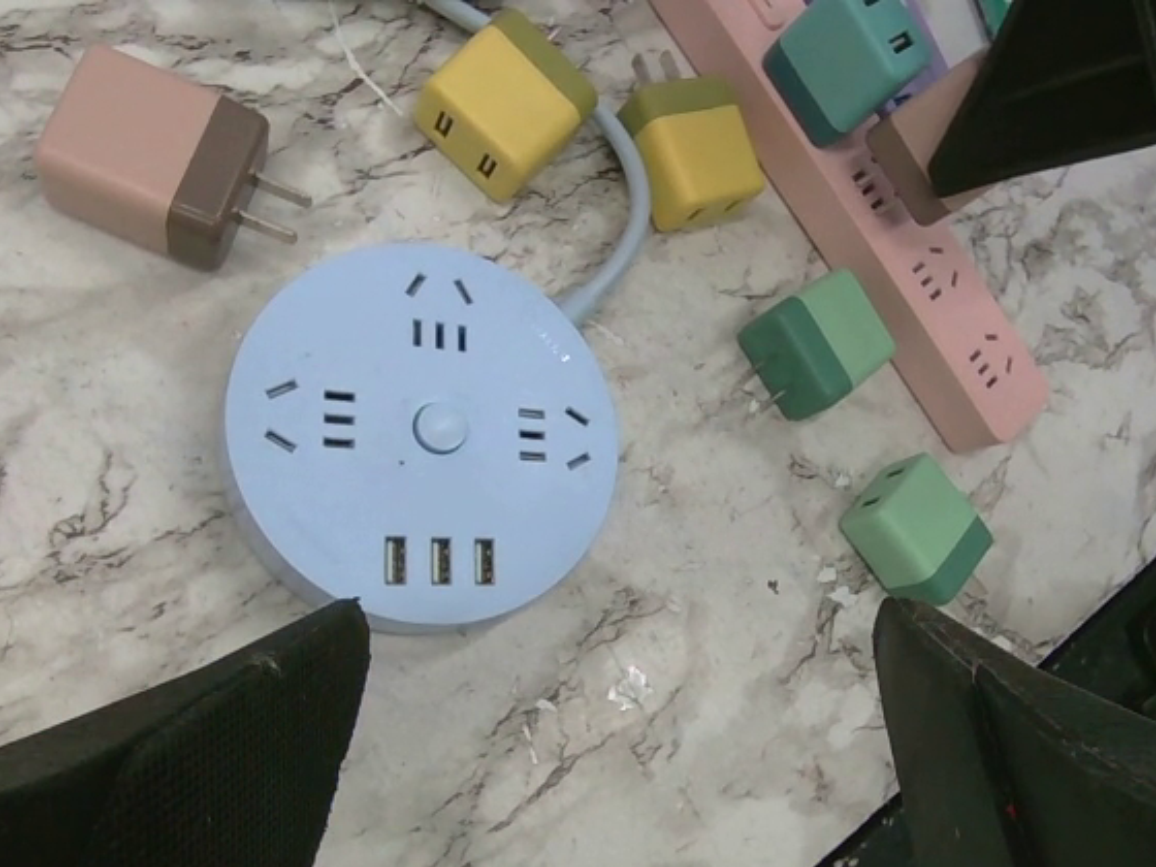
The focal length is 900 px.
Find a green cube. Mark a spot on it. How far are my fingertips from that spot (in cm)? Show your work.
Where the fingertips would meet: pixel (620, 618), depth ≈ 14.9 cm
Green cube: pixel (915, 527), depth ≈ 32.4 cm
Forward = object depth − fingertip depth = 32.4 − 14.9 = 17.5 cm
Right of the fingertips ≈ 9.8 cm
Down from the fingertips ≈ -1.1 cm
Distance = √(forward² + right² + down²) = √(17.5² + 9.8² + (-1.1)²) = 20.1 cm
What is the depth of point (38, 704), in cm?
21.5
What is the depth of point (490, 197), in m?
0.295
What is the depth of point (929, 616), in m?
0.131
